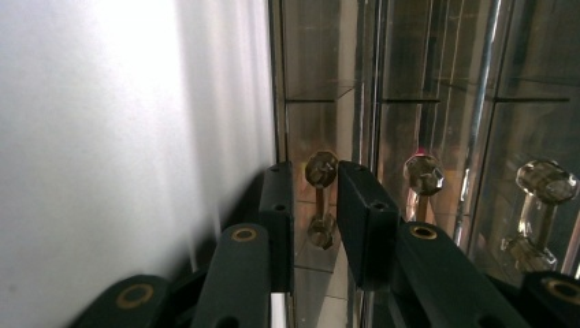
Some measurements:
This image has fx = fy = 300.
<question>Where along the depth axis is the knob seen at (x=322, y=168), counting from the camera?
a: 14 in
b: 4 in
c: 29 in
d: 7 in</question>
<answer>b</answer>
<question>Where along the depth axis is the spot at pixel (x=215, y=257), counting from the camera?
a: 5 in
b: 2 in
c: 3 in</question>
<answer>b</answer>
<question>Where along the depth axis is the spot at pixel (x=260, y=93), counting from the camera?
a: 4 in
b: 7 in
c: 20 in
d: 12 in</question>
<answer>a</answer>
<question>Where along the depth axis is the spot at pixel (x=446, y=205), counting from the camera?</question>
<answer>4 in</answer>
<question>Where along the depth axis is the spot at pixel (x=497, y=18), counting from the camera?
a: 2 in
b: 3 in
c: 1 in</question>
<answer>b</answer>
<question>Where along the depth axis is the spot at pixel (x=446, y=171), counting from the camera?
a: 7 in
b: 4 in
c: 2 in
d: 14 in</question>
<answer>b</answer>
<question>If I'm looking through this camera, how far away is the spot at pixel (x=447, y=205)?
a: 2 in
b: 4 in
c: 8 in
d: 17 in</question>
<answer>b</answer>
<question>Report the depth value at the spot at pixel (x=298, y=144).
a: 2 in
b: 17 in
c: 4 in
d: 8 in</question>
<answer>c</answer>
